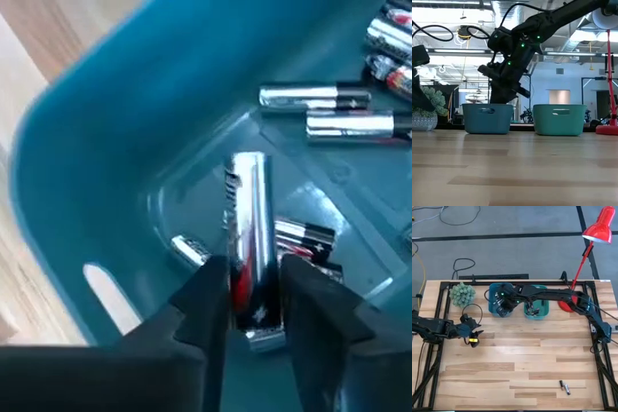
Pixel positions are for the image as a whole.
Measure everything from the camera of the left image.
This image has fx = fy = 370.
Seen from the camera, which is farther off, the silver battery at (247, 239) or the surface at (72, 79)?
Probably the surface at (72, 79).
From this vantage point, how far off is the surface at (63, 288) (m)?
The camera is 0.109 m from the surface at (63, 288).
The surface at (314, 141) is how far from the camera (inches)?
Around 6.9 in.
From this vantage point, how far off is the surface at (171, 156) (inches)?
7.2 in, roughly.
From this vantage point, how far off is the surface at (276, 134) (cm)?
Roughly 17.9 cm from the viewpoint.
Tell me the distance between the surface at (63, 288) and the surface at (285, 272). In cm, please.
~6.3 cm
